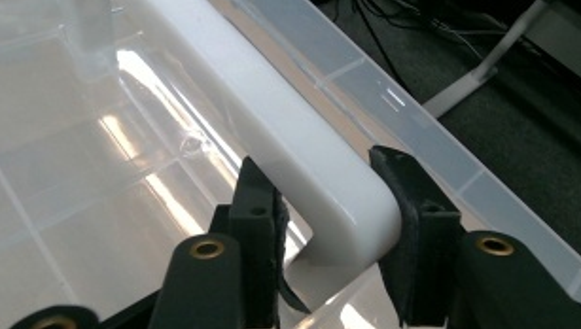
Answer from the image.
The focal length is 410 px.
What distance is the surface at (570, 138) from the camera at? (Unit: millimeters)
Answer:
Roughly 1525 mm.
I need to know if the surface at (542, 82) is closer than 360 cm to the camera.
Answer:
Yes.
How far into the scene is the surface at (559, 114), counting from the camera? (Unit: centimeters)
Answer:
Roughly 158.9 cm.
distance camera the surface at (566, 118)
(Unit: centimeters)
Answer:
Roughly 159.2 cm.
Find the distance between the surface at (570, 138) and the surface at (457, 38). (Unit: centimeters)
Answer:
Roughly 57.5 cm.
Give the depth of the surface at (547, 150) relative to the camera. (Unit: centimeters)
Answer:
Roughly 145.4 cm.
